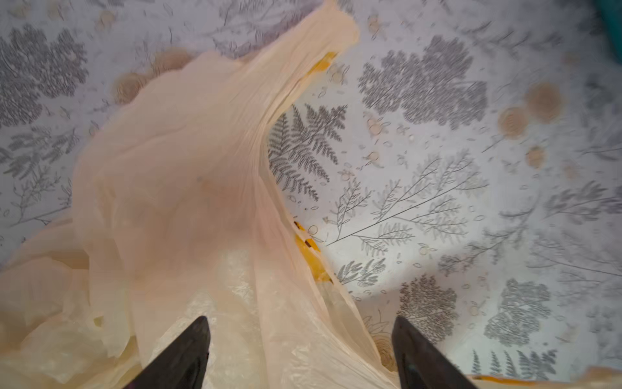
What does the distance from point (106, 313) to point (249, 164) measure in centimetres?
15.7

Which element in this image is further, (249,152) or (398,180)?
(398,180)

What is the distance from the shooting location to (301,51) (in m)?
0.186

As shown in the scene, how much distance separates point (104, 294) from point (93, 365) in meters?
0.053

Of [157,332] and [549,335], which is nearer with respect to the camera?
[157,332]

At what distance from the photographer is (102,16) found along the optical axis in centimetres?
20.3

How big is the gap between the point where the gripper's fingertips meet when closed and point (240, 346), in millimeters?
107

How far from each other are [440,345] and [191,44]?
0.356 meters

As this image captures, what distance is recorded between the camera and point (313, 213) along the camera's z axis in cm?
20.4

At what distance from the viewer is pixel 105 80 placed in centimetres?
20.0

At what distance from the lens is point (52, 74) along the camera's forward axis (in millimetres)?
198

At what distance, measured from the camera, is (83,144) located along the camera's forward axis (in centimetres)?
19.7

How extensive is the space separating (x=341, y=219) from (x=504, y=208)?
0.537 ft

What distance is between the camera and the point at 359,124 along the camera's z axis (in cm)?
21.1

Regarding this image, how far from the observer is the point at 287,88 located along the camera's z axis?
187mm

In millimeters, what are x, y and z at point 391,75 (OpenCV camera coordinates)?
(89, -120, 215)

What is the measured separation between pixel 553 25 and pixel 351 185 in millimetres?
265

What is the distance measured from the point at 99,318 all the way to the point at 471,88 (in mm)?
385

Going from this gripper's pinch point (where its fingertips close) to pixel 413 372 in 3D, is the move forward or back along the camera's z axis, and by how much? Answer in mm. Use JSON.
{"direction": "back", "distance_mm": 18}

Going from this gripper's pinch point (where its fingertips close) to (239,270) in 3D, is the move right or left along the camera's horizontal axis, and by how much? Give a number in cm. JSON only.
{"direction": "left", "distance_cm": 4.9}

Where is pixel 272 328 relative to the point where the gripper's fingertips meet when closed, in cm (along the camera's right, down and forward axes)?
(-2.1, 3.7, 7.2)

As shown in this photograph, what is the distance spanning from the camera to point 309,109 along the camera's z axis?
0.209m

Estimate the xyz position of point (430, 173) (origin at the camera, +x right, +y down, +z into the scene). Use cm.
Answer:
(12.6, -2.8, 21.2)

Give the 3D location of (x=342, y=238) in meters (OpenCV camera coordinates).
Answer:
(0.038, 0.030, 0.205)

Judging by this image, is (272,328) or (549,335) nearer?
(272,328)
